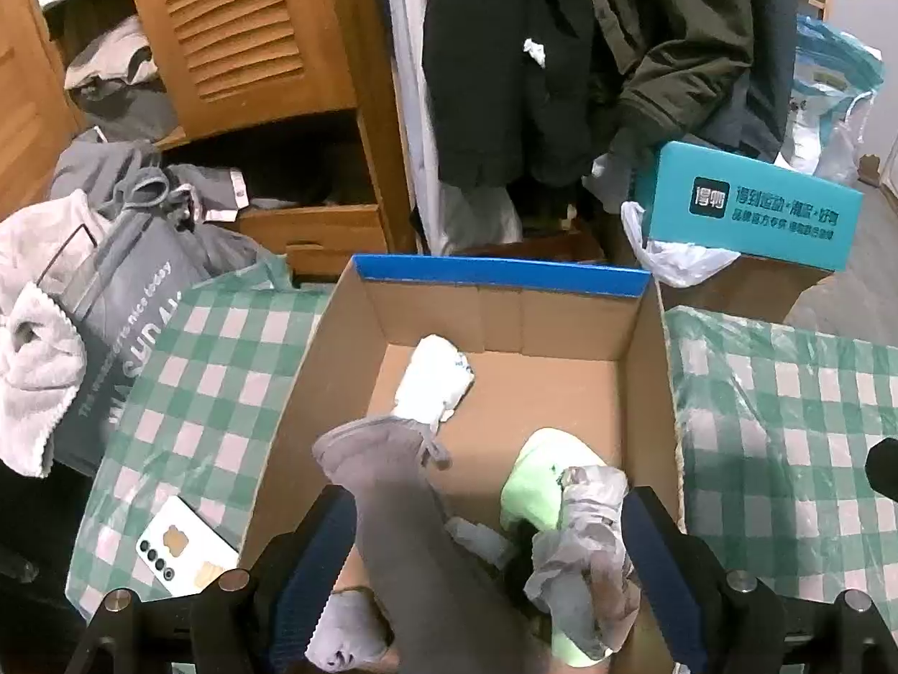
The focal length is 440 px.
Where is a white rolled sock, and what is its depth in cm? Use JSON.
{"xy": [433, 379], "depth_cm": 34.5}
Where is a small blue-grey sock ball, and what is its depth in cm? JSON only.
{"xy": [346, 631], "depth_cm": 23.0}
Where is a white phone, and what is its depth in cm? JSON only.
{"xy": [188, 552], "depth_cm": 30.2}
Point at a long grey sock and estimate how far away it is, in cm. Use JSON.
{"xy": [432, 573], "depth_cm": 22.4}
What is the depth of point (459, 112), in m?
0.50
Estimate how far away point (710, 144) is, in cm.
49.2
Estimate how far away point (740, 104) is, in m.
0.44
